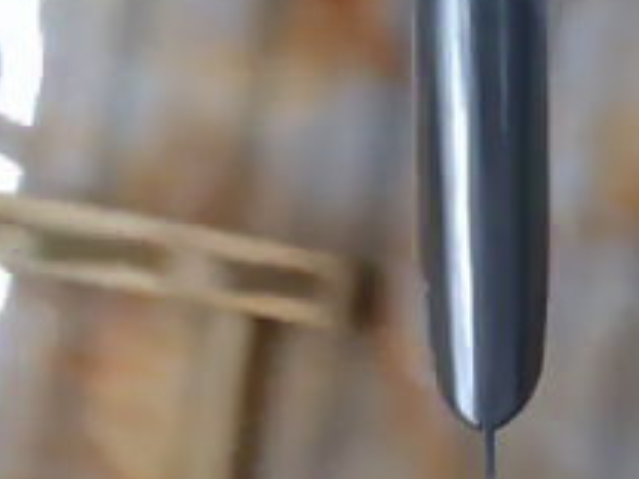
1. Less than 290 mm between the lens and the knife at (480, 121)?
Yes.
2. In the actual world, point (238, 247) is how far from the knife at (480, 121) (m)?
0.259 m.
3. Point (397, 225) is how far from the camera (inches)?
15.8 in.
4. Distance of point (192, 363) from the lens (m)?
0.413 m.
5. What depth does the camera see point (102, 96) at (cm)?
42.3 cm.
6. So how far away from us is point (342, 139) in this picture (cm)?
40.7 cm.
